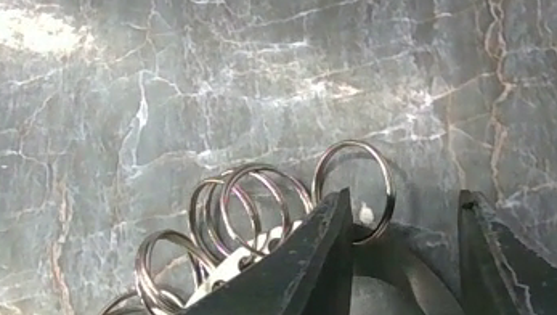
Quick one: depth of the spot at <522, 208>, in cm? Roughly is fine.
The z-distance from the camera to the spot at <522, 208> is 15 cm.
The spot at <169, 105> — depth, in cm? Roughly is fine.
The spot at <169, 105> has a depth from the camera of 18 cm.
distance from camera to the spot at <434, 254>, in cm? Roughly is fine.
The camera is separated from the spot at <434, 254> by 15 cm.
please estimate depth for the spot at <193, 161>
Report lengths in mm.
From the lens, the spot at <193, 161> is about 178 mm away.
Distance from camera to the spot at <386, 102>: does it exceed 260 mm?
No
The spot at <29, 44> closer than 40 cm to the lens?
Yes
